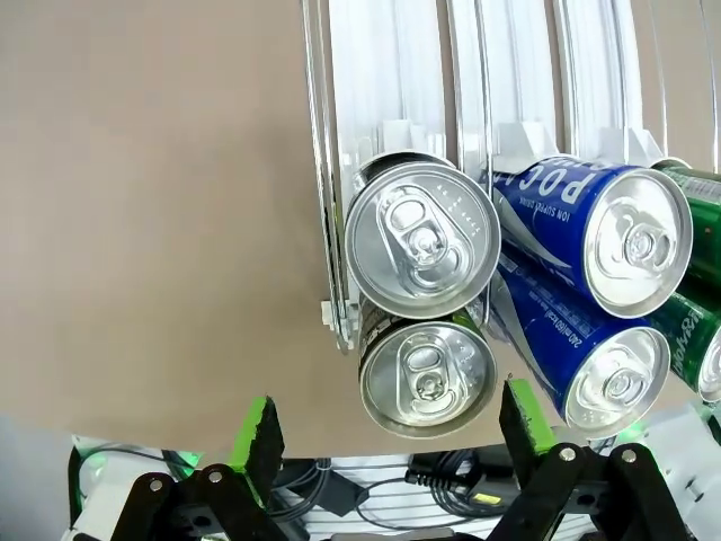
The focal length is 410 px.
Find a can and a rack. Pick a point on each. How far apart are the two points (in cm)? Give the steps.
Can: at (421, 222), depth: about 13.0 cm
Rack: at (446, 79), depth: about 22.3 cm
Difference in the image plane: about 10.6 cm
Depth difference = 22.3 - 13.0 = 9.3 cm
Straight-line distance = sqrt(difference in the image plane^2 + depth difference^2) = sqrt(10.6^2 + 9.3^2) = 14.1 cm
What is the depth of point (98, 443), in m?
0.485
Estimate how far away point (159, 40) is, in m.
0.216
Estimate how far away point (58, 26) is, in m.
0.204
